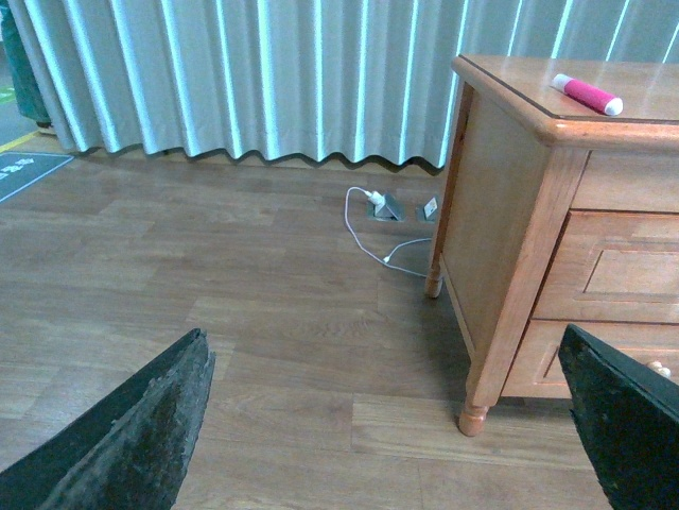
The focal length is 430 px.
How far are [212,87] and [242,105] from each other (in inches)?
4.66

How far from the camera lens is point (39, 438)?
669mm

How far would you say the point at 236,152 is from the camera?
5.262 feet

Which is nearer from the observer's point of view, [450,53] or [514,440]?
[514,440]

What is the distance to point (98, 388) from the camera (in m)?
0.752

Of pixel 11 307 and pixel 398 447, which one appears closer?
pixel 398 447

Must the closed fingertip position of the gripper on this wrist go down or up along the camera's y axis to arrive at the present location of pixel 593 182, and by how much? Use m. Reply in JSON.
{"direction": "up", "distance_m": 0.097}

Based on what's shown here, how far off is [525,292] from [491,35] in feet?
3.938

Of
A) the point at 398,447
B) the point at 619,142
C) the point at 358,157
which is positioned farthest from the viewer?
the point at 358,157

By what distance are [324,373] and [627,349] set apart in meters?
0.483

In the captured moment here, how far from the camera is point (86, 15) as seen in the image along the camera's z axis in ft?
4.497

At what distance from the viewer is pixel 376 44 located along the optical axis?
139.7cm

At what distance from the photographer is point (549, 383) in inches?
23.20

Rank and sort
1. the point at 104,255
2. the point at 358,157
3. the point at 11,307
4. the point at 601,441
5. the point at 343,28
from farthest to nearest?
the point at 358,157 → the point at 343,28 → the point at 104,255 → the point at 11,307 → the point at 601,441

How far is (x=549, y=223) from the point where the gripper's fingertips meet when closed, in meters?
0.405

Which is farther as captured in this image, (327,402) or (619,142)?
(327,402)

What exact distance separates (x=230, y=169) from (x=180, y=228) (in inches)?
17.81

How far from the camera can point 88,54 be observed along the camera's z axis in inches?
56.03

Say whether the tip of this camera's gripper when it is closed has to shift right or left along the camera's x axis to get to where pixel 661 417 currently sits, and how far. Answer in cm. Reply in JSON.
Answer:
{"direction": "right", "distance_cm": 4.4}

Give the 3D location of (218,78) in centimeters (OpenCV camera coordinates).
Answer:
(-42.2, -63.7, 146.6)

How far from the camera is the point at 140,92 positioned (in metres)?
1.501

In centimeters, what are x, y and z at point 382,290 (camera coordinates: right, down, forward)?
(10.3, 7.0, 101.0)

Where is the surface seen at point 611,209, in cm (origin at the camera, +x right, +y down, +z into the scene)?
(28.6, -5.4, 44.0)

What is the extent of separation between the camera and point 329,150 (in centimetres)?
161.8

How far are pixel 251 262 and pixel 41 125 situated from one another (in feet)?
4.886

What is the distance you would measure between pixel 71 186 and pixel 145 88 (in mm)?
433

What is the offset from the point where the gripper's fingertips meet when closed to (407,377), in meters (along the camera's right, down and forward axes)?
(0.118, 0.198, 0.685)
